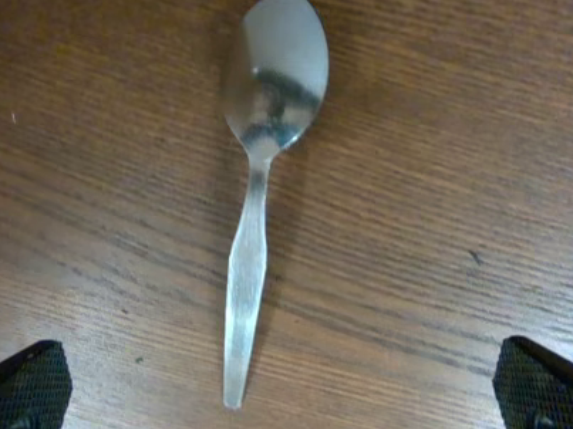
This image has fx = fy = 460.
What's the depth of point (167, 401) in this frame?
17.3 cm

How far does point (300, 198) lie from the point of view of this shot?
13.8 cm

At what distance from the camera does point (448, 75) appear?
12.1 cm

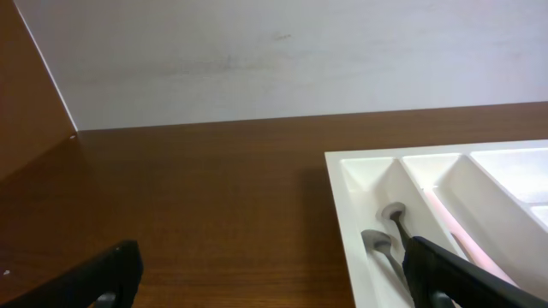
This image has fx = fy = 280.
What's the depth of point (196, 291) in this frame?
27.2 cm

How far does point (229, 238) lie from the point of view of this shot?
32.8 cm

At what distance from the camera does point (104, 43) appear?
57.1 cm

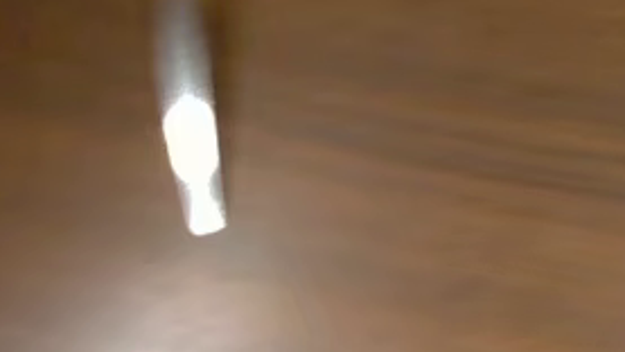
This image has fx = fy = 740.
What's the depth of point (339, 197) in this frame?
25.3 cm

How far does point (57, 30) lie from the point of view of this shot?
27.3 cm

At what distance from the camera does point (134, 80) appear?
26.7 cm

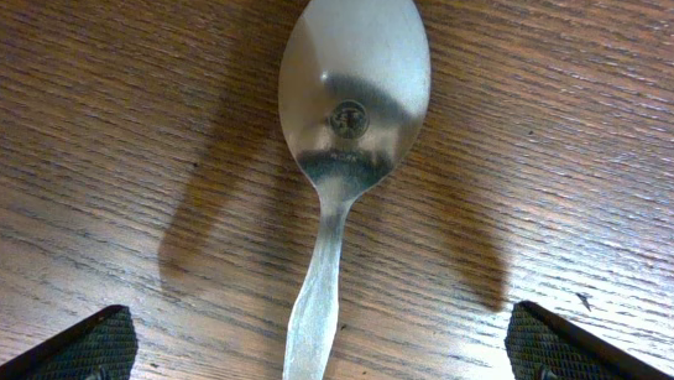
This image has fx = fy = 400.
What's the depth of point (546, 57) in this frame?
8.1 cm

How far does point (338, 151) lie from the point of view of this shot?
7.7 cm

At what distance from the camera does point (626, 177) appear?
9.0 cm

